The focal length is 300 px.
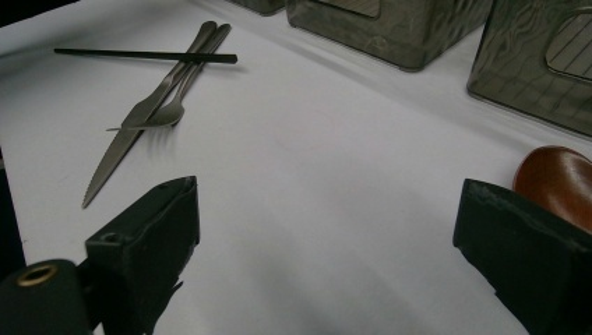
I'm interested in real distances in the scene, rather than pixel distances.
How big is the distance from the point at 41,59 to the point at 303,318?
0.396m

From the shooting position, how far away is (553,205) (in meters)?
0.130

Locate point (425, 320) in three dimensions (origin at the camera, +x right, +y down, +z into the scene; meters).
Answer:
(0.049, 0.058, 0.115)

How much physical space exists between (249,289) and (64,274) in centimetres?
8.9

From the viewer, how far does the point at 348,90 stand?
216mm

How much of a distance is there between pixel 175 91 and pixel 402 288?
0.219 meters

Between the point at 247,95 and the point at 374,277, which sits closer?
the point at 374,277

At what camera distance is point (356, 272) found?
0.131 m

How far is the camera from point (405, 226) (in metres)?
0.141

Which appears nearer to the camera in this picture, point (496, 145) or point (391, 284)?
point (391, 284)

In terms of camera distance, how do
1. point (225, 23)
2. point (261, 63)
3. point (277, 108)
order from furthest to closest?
point (225, 23), point (261, 63), point (277, 108)

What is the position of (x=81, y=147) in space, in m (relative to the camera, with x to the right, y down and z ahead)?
(-0.157, -0.015, 0.221)

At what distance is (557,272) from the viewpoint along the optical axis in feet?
0.195

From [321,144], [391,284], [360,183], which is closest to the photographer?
[391,284]

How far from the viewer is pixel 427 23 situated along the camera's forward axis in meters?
0.199

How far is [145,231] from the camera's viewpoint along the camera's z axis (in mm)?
63

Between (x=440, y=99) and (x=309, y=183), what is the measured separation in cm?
10.3

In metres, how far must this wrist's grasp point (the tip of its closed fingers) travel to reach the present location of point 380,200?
0.053

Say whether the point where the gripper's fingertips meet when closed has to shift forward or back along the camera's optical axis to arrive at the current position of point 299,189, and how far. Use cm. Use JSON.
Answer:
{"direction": "forward", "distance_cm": 5.3}

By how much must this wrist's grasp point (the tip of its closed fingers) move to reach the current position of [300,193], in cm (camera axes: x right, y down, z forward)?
(-0.6, 0.7, 5.1)

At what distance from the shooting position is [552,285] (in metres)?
0.061

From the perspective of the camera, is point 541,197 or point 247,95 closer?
point 541,197

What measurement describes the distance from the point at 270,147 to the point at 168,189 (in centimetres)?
11.2

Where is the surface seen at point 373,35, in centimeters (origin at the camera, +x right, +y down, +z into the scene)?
(5.8, -9.9, 22.7)

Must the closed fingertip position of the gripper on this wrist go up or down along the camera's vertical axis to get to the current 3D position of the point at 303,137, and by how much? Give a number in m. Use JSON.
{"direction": "up", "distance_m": 0.025}

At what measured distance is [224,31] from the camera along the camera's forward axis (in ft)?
1.001

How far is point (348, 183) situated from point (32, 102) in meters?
0.297
